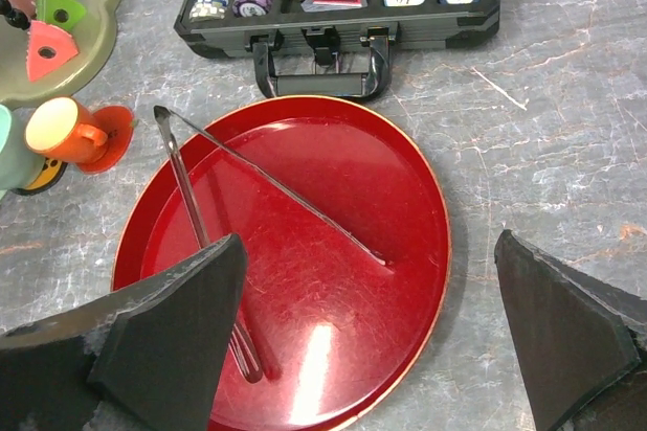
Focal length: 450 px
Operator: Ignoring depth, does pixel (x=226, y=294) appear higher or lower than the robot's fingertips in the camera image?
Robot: Lower.
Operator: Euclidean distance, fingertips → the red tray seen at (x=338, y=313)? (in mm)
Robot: 234mm.
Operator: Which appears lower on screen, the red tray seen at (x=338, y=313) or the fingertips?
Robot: The red tray seen at (x=338, y=313).
